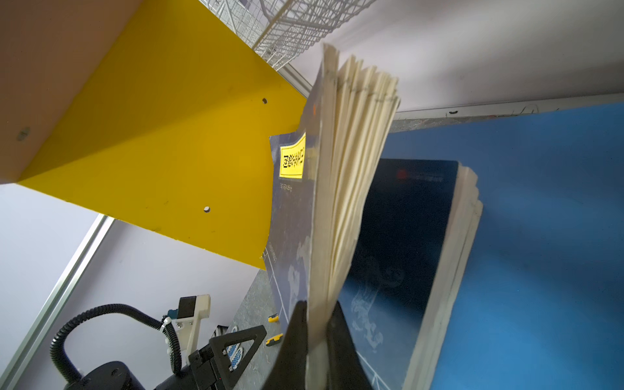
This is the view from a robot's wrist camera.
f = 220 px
i need the depth for the spot at pixel (114, 159)
Use cm. No need to be exact. -> approximately 19 centimeters
Depth order question: does the spot at pixel (144, 220) come after the spot at pixel (251, 356) going away from the camera? -> no
How far does the spot at pixel (398, 196) lie from the point of view of this shot? Use cm. No need to be exact. -> approximately 14 centimeters
